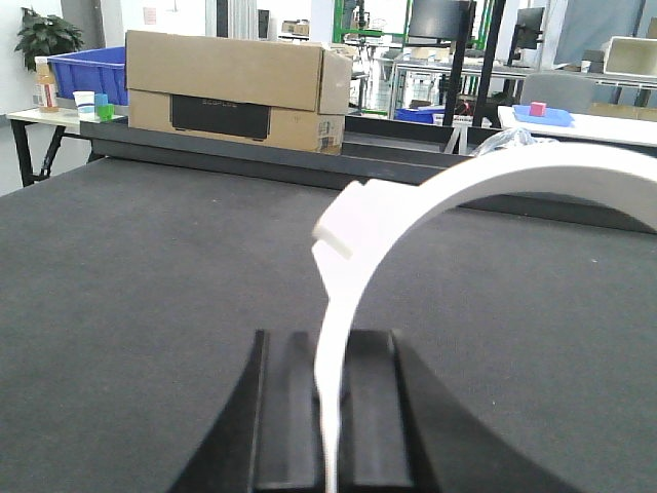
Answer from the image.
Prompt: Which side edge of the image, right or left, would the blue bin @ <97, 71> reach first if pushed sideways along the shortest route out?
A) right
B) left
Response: B

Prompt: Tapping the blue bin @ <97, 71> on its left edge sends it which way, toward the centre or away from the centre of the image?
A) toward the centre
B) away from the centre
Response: A

